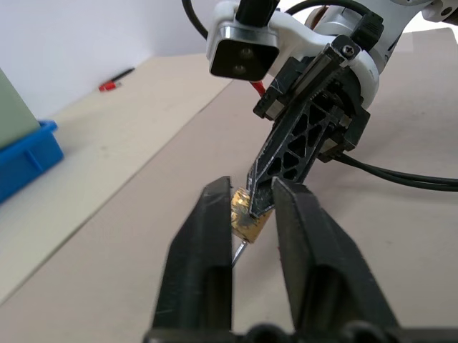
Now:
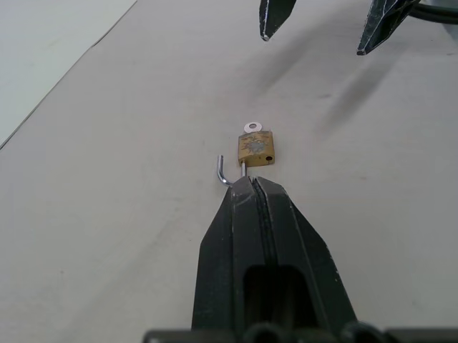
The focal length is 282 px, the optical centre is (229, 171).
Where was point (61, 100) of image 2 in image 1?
[171, 153]
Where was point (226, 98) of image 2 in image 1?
hidden
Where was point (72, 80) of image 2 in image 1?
[180, 139]
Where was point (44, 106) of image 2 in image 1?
[159, 157]
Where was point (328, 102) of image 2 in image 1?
[368, 182]
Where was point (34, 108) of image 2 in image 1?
[153, 157]
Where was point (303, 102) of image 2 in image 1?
[348, 179]
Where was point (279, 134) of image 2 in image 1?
[323, 202]
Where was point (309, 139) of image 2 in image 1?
[345, 209]
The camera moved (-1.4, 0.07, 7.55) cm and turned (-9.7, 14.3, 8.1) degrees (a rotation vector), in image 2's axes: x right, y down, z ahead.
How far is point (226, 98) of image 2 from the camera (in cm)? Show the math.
In image 1: hidden, so can't triangulate
Depth by eye ≈ 22.7 cm
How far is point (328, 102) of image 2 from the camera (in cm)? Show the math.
In image 1: (368, 182)
Lens distortion: small
Without the rotation = (368, 182) rotated by (9.7, -14.3, -8.1) degrees = (287, 121)
Shift in x = 287 - 328 = -41 px
Pixels from centre = 287 - 229 = 58 px
Depth = (focal length · move right - pixels from centre · move ahead) / shift = (282 · (-1.4) - 58 · 7.55) / (-41) = (-394.8 - 437.9) / (-41) = -832.7 / (-41) = 20.3 cm
